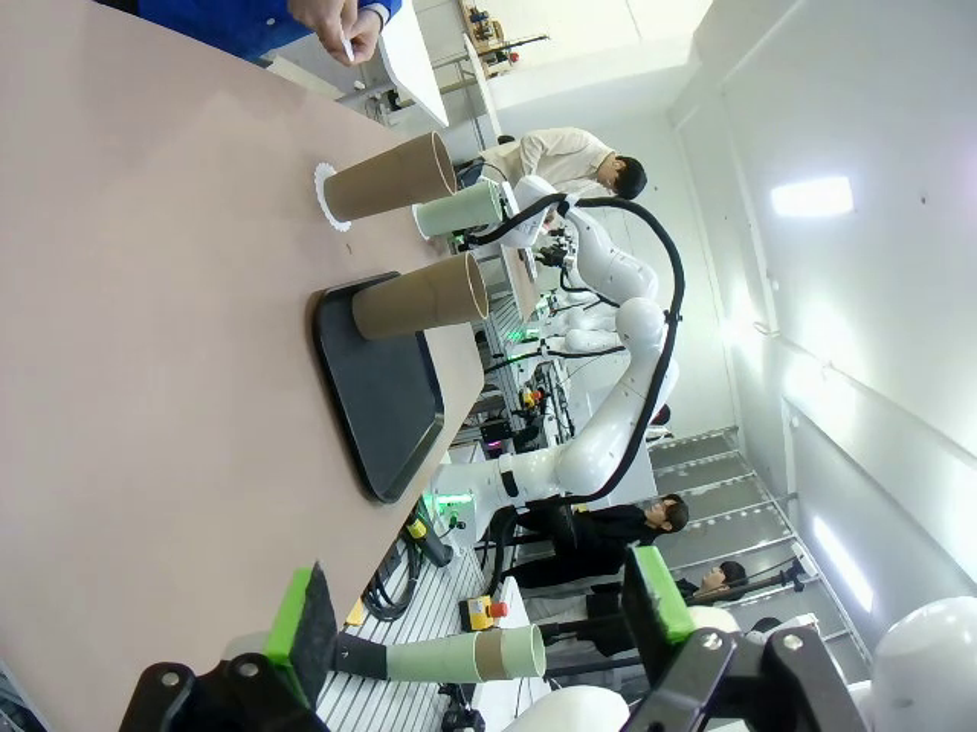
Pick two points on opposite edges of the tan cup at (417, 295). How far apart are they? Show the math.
Real size ≈ 7.2 cm
Edge pixels: (411, 271), (426, 329)
Apparent size = √((426 − 411)² + (329 − 271)²) = 60 px
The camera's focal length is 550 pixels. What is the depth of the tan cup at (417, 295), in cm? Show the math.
Depth = focal length × real size / apparent size = 550 × 7.2 / 60 = 66.0 cm
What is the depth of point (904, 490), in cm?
249.2
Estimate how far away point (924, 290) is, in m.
2.09
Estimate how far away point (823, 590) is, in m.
3.45
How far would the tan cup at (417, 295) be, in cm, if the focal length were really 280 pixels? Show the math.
Depth = focal length × real size / apparent size = 280 × 7.2 / 60 = 33.6 cm
